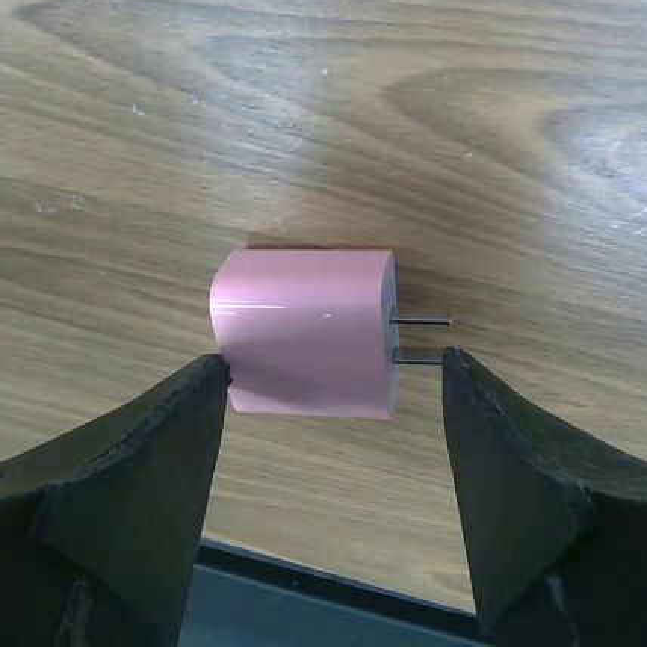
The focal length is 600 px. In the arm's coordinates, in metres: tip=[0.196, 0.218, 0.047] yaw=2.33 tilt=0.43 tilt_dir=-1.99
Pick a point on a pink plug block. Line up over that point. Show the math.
Pink plug block: pixel (306, 330)
Going straight down, the gripper lands at: (332, 365)
Offset right in the picture ≈ -0.005 m
Offset up in the picture ≈ 0.012 m
Picture right, in the arm's axes = (cos(yaw), sin(yaw)) = (cos(2.33), sin(2.33)) = (-0.688, 0.725)
Picture up, in the arm's axes = (-sin(yaw), cos(yaw)) = (-0.725, -0.688)
Move = offset right * picture right + offset up * picture up = -0.005 * (-0.688, 0.725) + 0.012 * (-0.725, -0.688) = (-0.005, -0.012) m
New position = tip + move = (0.196, 0.218) + (-0.005, -0.012) = (0.191, 0.206) m
Length of the move = sqrt((-0.005)^2 + (-0.012)^2) = 0.013 m
Lined up already (within 0.02 m)? 0.013 < 0.02, so yes
